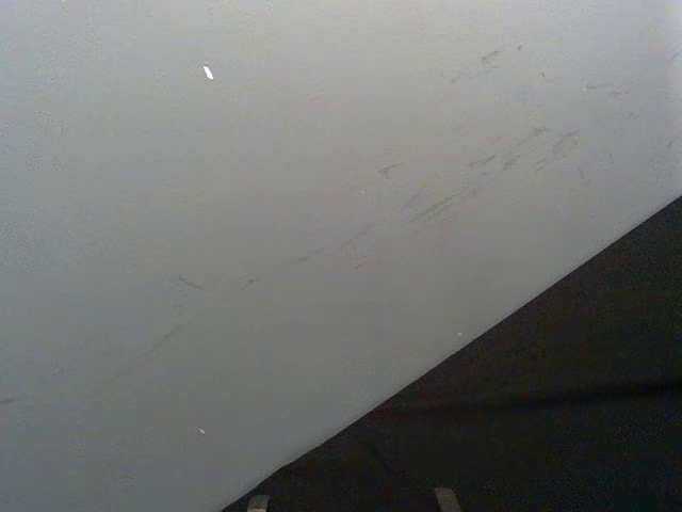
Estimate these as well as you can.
Now determine: the surface at (47, 46) or the surface at (379, 273), which is farther from the camera?
Answer: The surface at (379, 273)
Work out how far the surface at (118, 344) is from the camera's viewpoint. Roughly is fine.
Answer: Around 13 inches
Of the surface at (34, 170) and the surface at (348, 186), which one is farther from the camera?
Answer: The surface at (348, 186)
Camera distance of the surface at (55, 212)? Roughly is fine.
Answer: Around 12 inches
Calculate the distance from the surface at (379, 273) to the surface at (47, 46). Roughly is fine.
Answer: Around 12 inches
